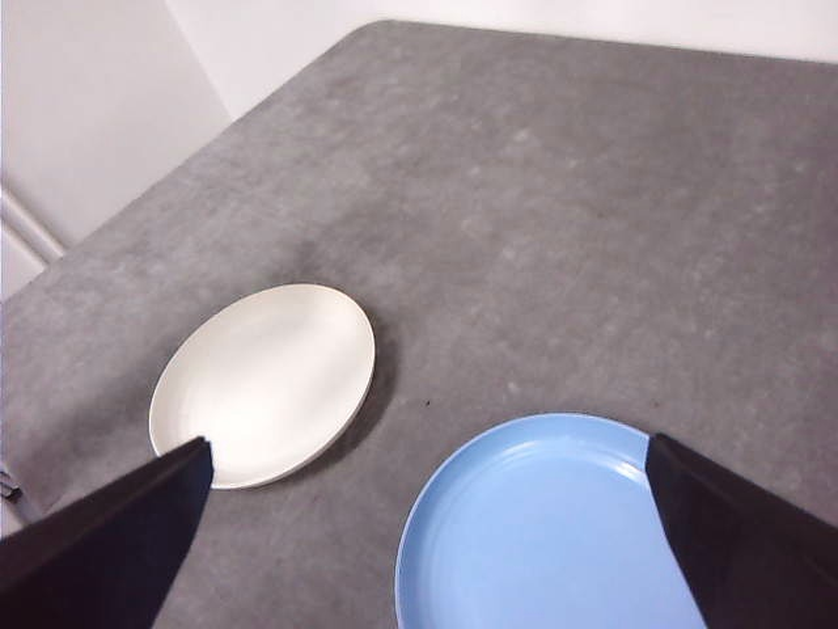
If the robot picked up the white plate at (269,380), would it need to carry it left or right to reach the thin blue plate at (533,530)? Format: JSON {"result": "right"}
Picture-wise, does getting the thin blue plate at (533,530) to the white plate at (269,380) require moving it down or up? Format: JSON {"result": "up"}
